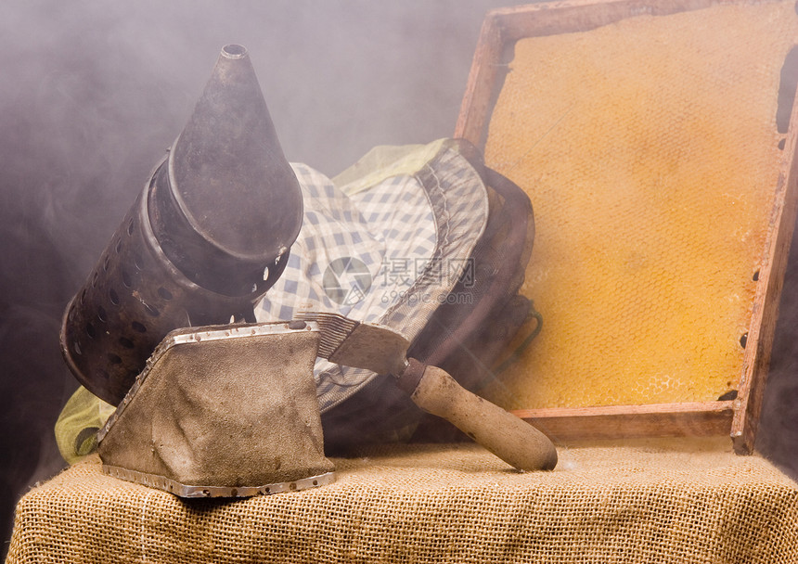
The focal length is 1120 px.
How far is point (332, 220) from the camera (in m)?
0.98
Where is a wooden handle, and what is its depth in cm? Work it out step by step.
Position in the image: (482, 420)
Endpoints: (400, 378), (554, 465)
Size in the image = √((554 - 400)² + (465 - 378)²) = 177 px
Actual size ≈ 12.0 cm
Depth = focal length × actual size / size in the image = 1120 × 12.0 / 177 = 75.9 cm
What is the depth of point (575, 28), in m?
1.09
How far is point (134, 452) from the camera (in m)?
0.71
